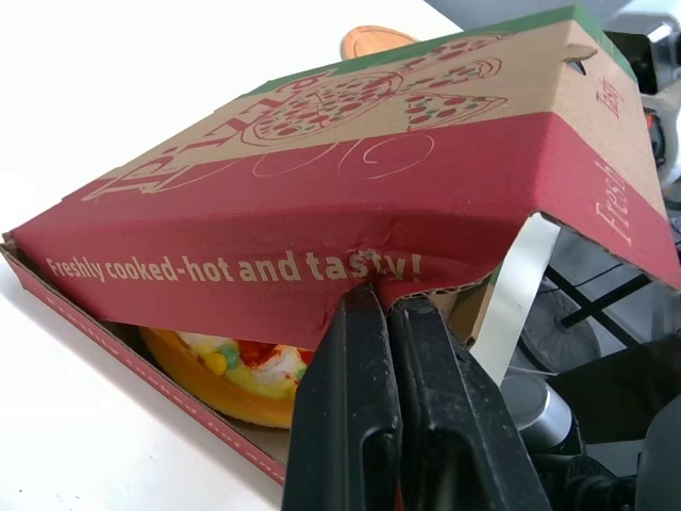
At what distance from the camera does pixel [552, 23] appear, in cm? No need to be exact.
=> 17 centimetres.
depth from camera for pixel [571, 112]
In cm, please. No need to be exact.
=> 11 centimetres.
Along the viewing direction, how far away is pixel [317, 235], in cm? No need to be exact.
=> 10 centimetres.
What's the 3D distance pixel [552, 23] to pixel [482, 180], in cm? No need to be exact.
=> 13 centimetres.
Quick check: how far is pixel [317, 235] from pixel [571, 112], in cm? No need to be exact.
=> 7 centimetres.
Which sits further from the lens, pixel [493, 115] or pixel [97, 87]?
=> Pixel [97, 87].
